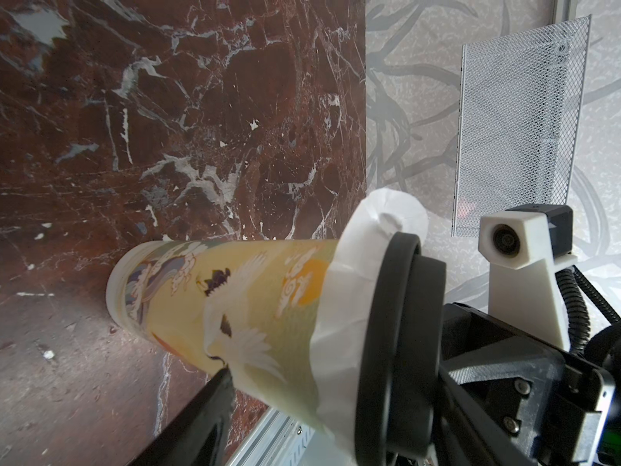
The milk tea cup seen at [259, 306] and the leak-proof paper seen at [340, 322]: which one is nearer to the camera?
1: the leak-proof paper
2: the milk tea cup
1
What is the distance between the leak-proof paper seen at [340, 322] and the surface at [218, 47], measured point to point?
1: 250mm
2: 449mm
1
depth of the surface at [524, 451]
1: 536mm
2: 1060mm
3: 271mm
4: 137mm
4
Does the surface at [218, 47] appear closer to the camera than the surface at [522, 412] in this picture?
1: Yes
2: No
2
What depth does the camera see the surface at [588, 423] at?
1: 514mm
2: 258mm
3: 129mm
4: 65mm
3
